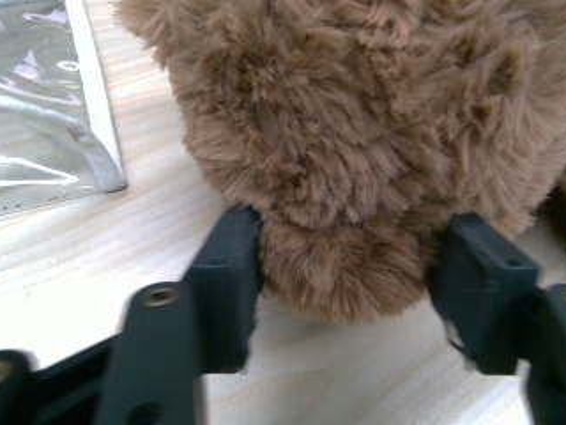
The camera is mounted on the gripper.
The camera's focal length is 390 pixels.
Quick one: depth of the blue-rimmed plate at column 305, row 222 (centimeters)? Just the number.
Blue-rimmed plate not visible.
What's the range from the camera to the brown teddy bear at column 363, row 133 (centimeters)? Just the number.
8.3
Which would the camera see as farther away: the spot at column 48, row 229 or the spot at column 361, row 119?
spot at column 48, row 229
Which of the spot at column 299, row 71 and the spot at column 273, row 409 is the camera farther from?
spot at column 273, row 409
